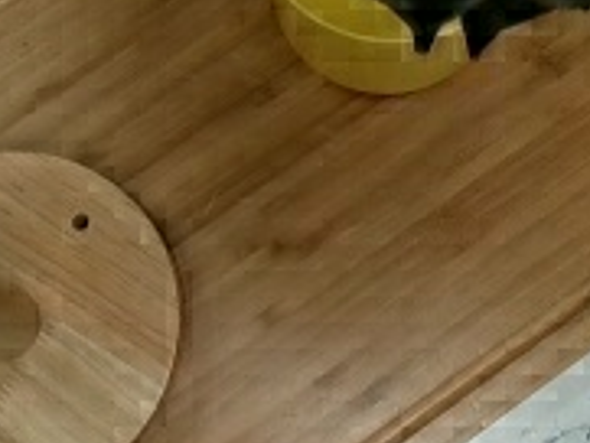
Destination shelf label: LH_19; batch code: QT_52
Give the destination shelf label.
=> LH_19
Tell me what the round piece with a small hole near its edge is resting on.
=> on a wooden surface
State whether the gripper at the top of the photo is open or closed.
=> The gripper is open, with a gap between its two dark tips.
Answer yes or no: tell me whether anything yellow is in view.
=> Yes, something yellow is.
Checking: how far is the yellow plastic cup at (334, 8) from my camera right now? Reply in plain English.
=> Roughly 404 mm from the viewpoint.
